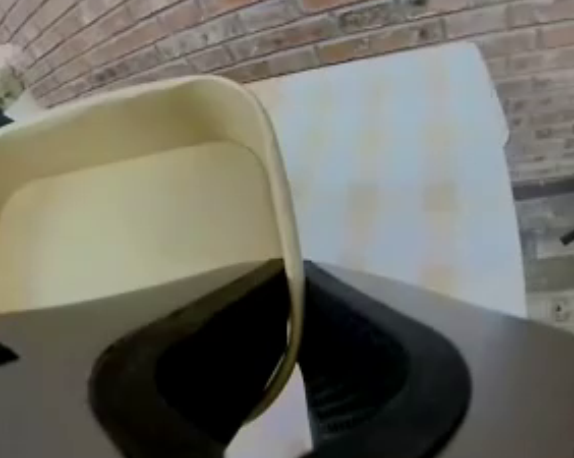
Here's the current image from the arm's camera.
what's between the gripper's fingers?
the rim of the pale yellow container

hey which is further back, the spot seen at 402,155 or the spot at 200,43
spot at 200,43

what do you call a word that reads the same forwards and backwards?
it's called a palindrome, like "level".

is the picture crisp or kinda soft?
it's a bit soft and blurry, without much fine detail.

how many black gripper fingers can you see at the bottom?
two

